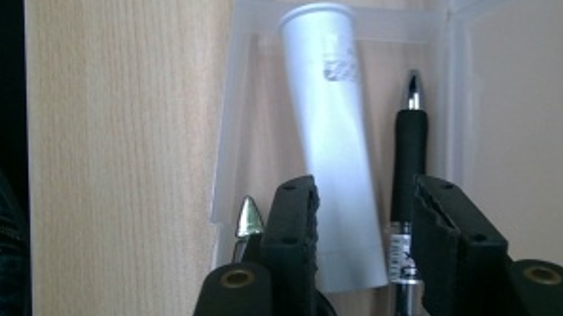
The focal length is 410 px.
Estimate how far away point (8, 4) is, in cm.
24.7
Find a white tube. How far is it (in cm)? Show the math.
Location: (332, 123)
Endpoints: (313, 5), (354, 288)
Apparent size = sqrt((354 - 313)^2 + (288 - 5)^2) = 286 px
Actual size: about 9.2 cm
Depth = focal length * actual size / apparent size = 410 * 9.2 / 286 = 13.2 cm
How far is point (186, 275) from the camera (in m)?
0.140
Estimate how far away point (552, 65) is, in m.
0.153
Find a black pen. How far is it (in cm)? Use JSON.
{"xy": [408, 152], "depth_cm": 14.1}
